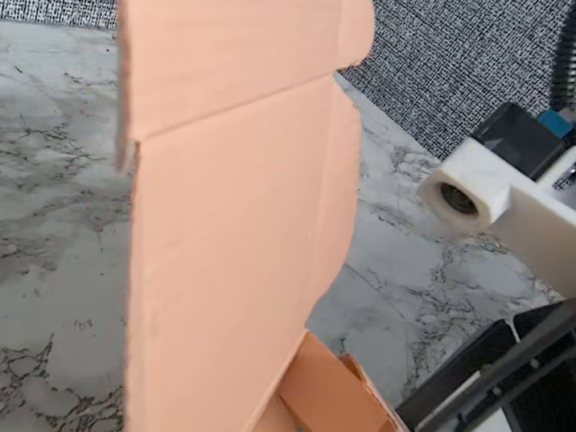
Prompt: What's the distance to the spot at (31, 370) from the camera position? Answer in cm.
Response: Maybe 21.7 centimetres.

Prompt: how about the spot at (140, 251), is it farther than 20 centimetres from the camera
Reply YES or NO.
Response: NO

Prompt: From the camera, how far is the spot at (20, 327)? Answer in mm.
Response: Around 227 millimetres.

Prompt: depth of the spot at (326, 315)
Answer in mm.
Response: The camera is 376 millimetres from the spot at (326, 315).

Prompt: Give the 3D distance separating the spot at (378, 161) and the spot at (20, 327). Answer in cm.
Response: That's roughly 45.9 centimetres.

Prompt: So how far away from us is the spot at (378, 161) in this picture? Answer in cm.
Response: The spot at (378, 161) sits about 62.3 centimetres away.

